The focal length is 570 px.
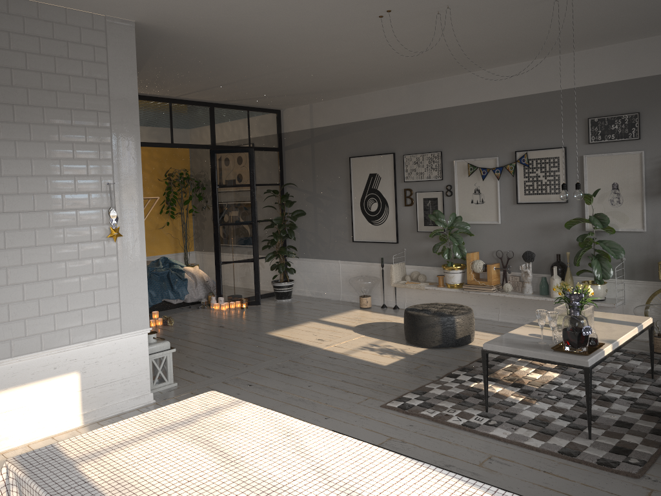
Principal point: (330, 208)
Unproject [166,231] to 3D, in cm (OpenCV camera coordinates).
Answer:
(-308, 42, 1075)

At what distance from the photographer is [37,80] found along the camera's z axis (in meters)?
3.92

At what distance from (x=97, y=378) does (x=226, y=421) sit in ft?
8.48

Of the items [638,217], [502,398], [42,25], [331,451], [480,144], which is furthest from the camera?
[480,144]

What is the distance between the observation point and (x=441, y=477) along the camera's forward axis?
1601 millimetres

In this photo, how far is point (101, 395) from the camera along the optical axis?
4.24 metres

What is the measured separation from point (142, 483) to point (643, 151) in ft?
18.4

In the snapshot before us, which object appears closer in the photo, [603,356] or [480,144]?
[603,356]

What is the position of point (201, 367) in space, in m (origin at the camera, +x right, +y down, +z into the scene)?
(-1.22, 1.50, 5.41)

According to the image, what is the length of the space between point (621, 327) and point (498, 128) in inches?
121

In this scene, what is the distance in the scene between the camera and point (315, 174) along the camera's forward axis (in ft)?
29.0

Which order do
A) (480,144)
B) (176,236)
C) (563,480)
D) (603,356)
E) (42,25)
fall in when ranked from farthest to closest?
1. (176,236)
2. (480,144)
3. (42,25)
4. (603,356)
5. (563,480)

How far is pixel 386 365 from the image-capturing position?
17.2 feet

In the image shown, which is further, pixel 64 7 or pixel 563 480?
pixel 64 7

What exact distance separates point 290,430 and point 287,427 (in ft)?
0.10

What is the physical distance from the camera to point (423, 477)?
1605 mm

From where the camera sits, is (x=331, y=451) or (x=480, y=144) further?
(x=480, y=144)

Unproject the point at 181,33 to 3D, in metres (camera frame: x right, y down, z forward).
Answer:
(-1.26, -1.48, 4.81)

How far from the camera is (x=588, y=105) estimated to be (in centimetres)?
602

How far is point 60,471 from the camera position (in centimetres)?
174

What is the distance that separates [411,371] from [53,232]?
3.13m

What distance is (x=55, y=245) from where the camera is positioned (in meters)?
4.00

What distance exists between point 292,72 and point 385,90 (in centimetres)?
179
